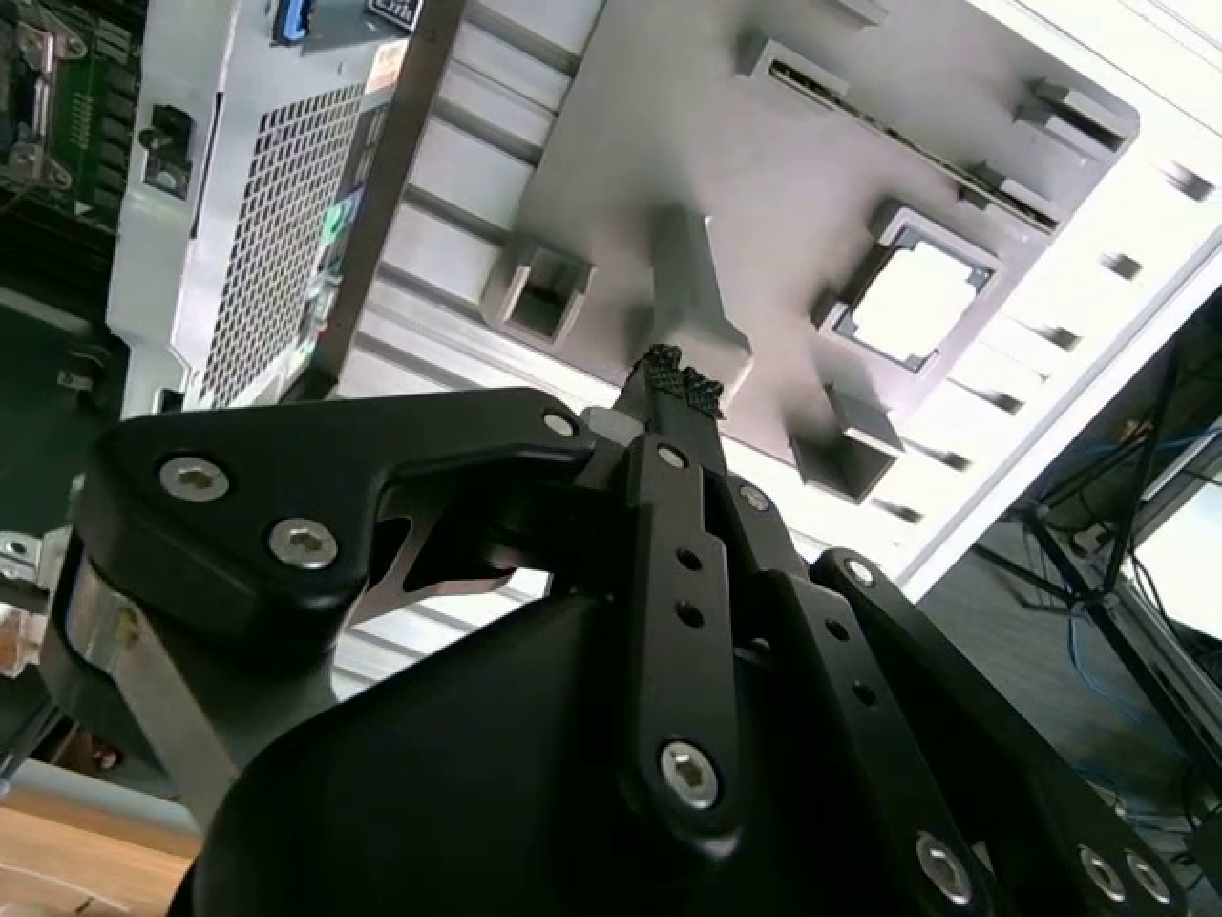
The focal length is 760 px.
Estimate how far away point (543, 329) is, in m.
0.329
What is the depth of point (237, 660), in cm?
7.1
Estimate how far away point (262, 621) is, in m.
0.067
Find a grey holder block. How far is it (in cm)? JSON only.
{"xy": [846, 467], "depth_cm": 38.3}
